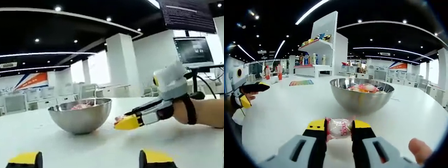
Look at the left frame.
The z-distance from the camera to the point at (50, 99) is 2.3 meters.
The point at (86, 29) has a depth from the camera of 4.2 meters.
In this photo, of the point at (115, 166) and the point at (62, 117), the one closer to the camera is the point at (115, 166).
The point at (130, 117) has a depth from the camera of 0.3 meters.
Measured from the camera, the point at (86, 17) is 3.3 meters away.
